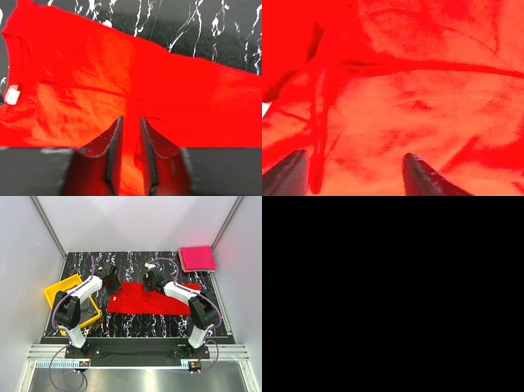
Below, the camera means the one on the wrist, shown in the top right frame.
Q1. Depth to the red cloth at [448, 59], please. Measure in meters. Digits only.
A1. 0.213

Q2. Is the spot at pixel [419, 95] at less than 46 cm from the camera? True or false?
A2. True

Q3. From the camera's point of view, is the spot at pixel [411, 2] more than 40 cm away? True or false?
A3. False

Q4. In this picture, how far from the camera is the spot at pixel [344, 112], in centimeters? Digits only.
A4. 19.8

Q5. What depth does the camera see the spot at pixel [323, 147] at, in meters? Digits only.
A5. 0.205

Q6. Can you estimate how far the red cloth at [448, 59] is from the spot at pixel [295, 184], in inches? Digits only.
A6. 4.9

